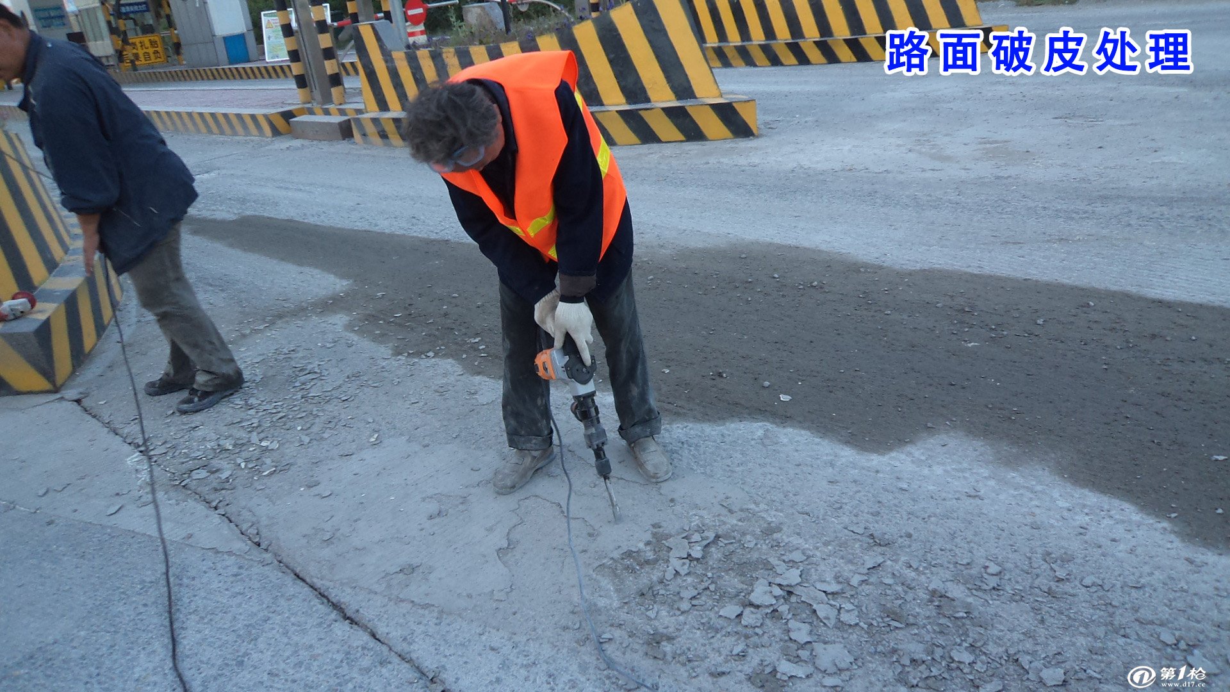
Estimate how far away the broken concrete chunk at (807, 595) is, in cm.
246.9
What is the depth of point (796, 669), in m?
2.238
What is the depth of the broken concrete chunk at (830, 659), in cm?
226.0
